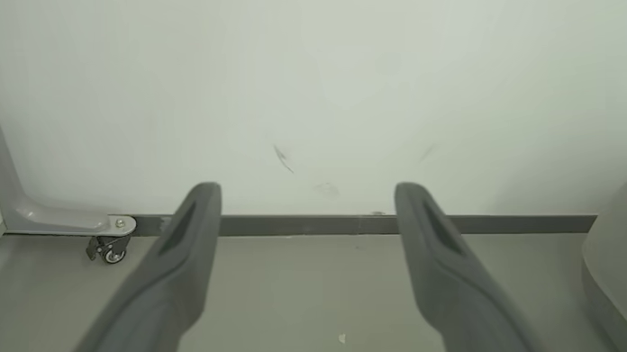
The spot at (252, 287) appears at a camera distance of 76.1 centimetres.
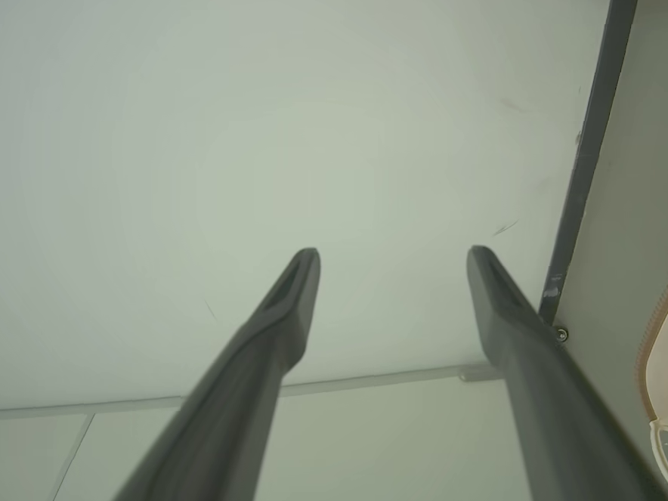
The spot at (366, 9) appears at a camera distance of 54.0 centimetres.
